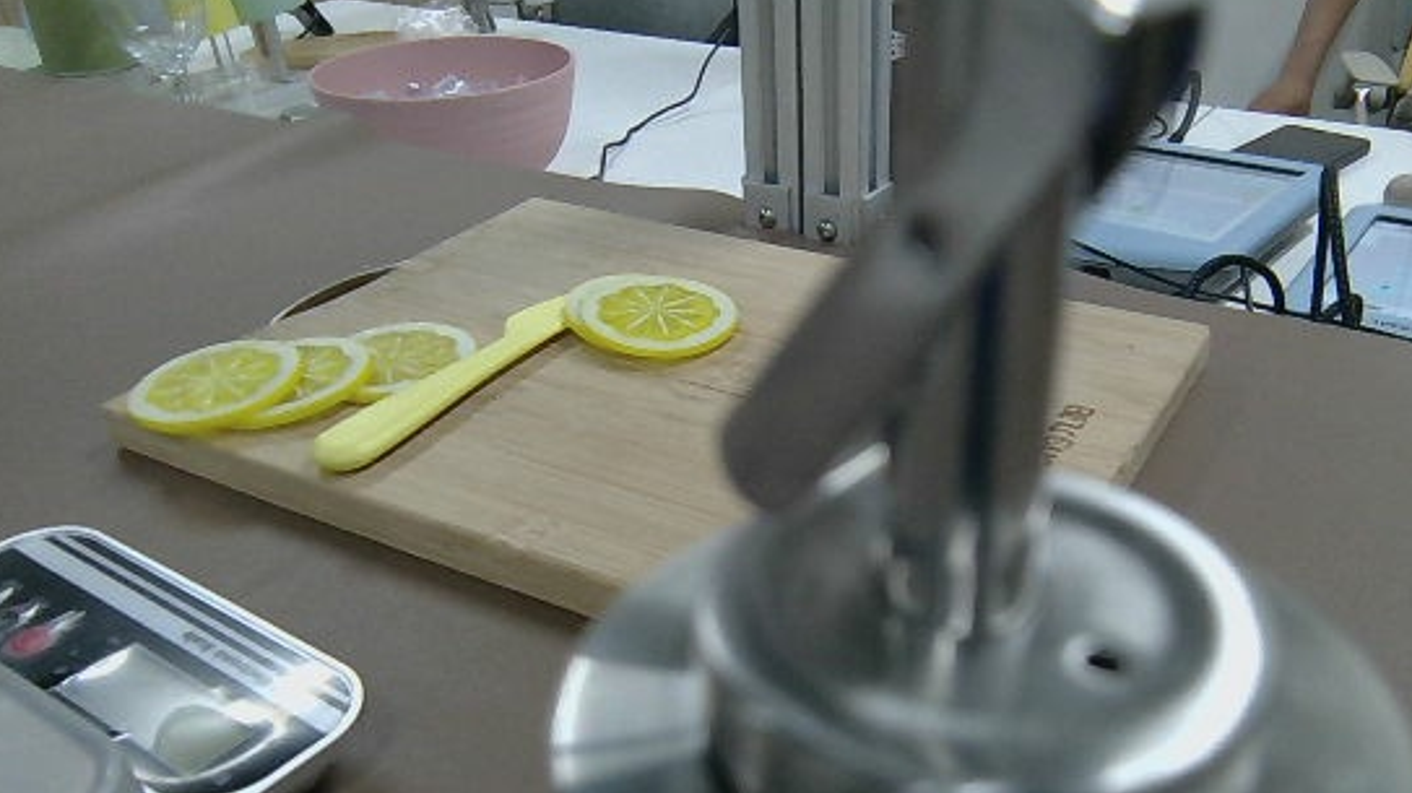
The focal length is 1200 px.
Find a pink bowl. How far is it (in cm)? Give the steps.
Position in the image: (477, 97)
Edges: (314, 72), (571, 108)
Apparent size = √((571 − 314)² + (108 − 72)²) = 260 px
Actual size ≈ 19.3 cm
Distance from the camera = focal length × actual size ÷ apparent size = 1200 × 19.3 ÷ 260 = 89.1 cm
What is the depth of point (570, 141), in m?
1.076
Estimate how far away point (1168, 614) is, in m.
0.089
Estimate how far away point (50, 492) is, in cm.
40.3
